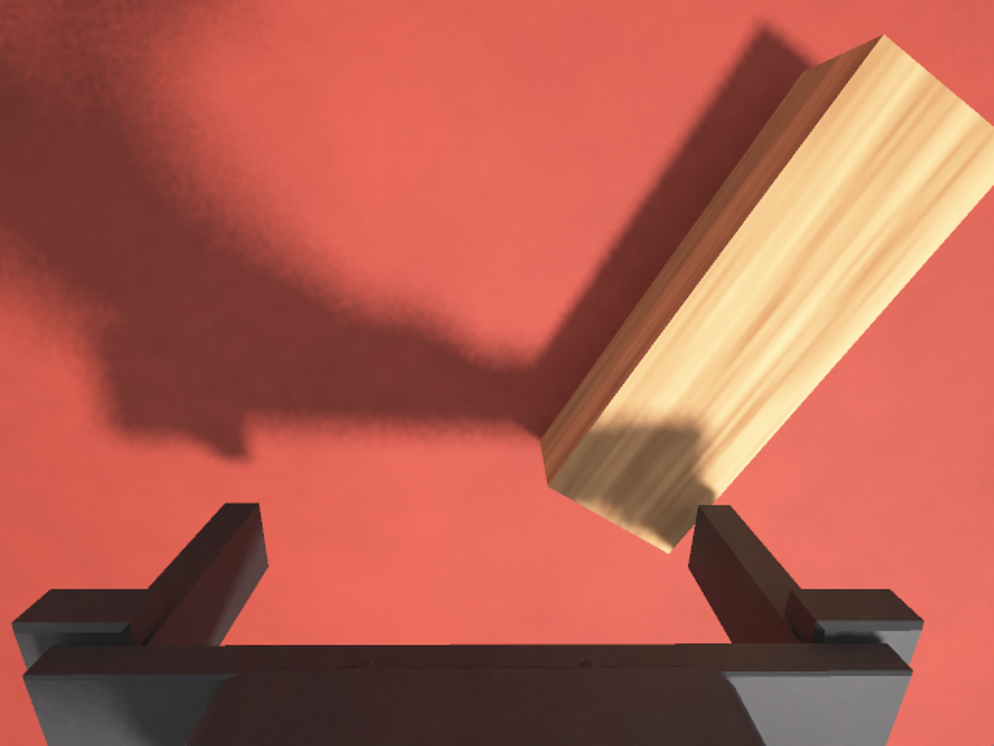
How would the gripper need to translate, in its own coordinates, for its tips to touch the block? Answer: right by 2.6 inches, then up by 2.4 inches, then forward by 0.1 inches
What's the approach distance from the fingertips to pixel x=763, y=108? Answer: 1.1 inches
From the fingertips, how far forward (along the gripper axis) is pixel x=128, y=42? Answer: 1.3 inches
